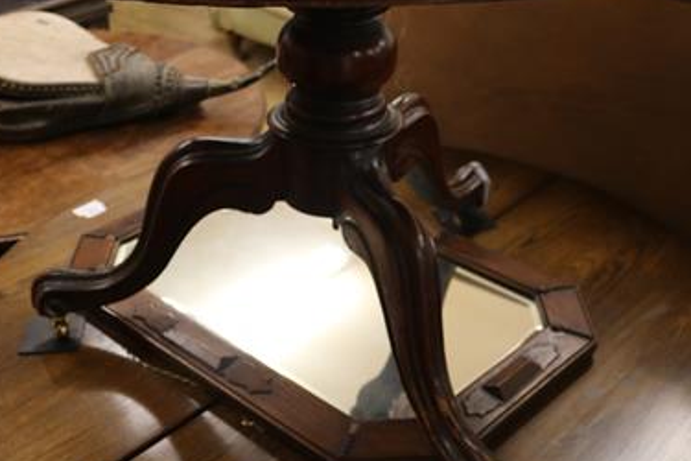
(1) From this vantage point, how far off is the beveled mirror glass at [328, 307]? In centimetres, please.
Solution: 242.6 cm
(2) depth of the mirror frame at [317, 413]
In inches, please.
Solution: 85.1 in
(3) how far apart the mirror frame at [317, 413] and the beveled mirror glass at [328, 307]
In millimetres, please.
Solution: 289 mm
